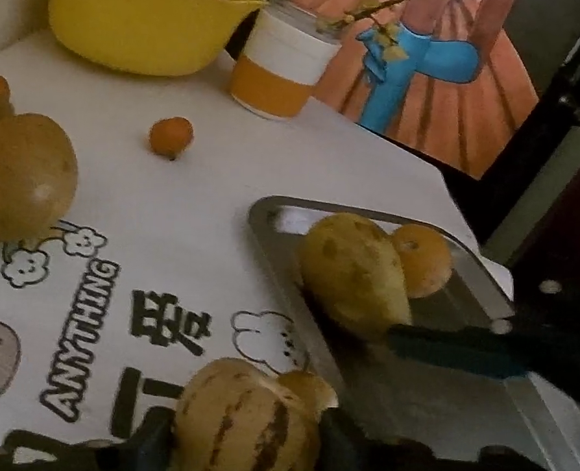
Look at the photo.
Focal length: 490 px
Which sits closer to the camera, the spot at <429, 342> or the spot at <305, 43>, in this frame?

the spot at <429, 342>

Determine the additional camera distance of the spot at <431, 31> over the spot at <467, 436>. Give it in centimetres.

57.5 cm

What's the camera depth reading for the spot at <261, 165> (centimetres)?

36.7 cm

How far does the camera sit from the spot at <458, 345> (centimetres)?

17.0 cm

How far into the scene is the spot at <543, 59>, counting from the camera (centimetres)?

87.2 cm

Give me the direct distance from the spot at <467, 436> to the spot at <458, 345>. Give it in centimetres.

9.4 cm

